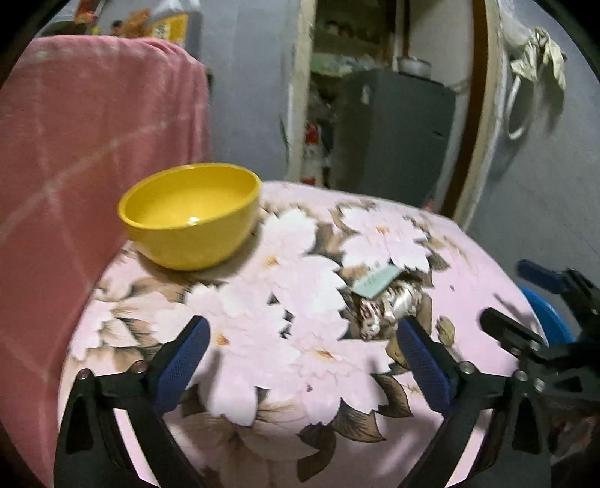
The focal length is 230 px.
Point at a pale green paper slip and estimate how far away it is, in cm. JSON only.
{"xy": [377, 280], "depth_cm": 17.3}
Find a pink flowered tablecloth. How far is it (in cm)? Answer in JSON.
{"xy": [263, 360], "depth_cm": 13.8}
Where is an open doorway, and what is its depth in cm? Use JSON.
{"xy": [375, 94], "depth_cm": 78.0}
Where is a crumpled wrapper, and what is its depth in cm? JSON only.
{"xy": [390, 306], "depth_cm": 16.0}
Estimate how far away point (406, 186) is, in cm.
107.2
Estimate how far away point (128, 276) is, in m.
0.166
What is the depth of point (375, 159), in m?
0.972
